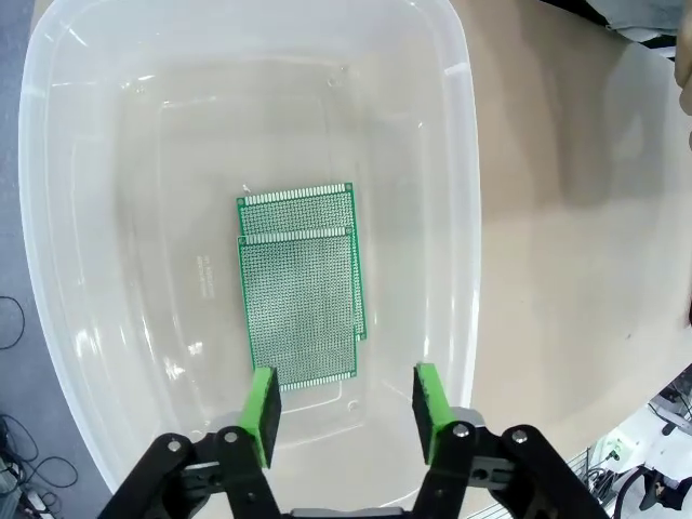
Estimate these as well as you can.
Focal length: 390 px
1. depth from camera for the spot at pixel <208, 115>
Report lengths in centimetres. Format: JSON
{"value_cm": 23}
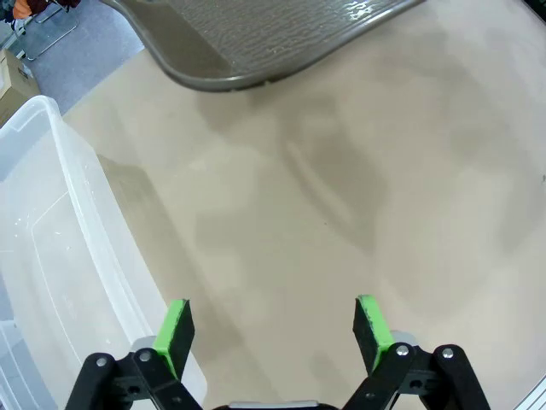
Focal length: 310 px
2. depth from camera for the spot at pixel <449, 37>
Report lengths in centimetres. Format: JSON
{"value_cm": 28}
